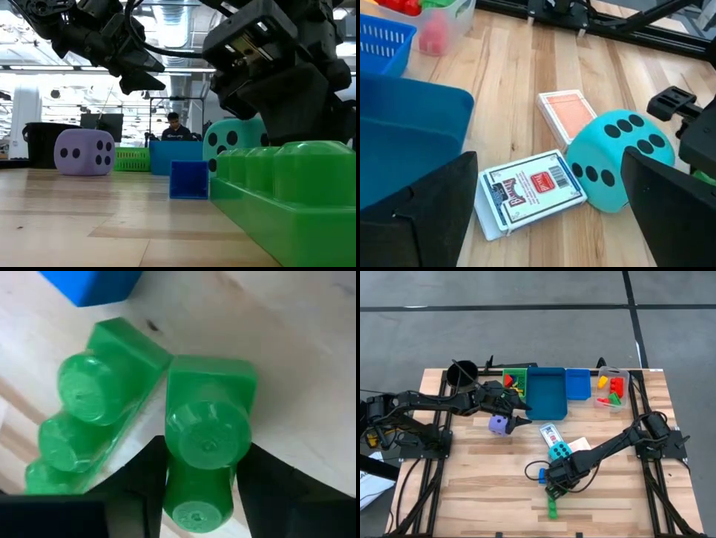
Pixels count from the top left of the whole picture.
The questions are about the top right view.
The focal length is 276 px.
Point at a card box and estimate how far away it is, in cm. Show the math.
Location: (532, 189)
Opposite edges: (512, 162), (537, 218)
Apparent size = √((537 − 512)² + (218 − 162)²) = 61 px
Actual size ≈ 6.4 cm
Distance = focal length × actual size / apparent size = 276 × 6.4 / 61 = 29.0 cm
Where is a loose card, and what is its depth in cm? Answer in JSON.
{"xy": [566, 114], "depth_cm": 36.7}
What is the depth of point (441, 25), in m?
0.380
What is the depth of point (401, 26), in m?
0.354
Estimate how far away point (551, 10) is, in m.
0.552
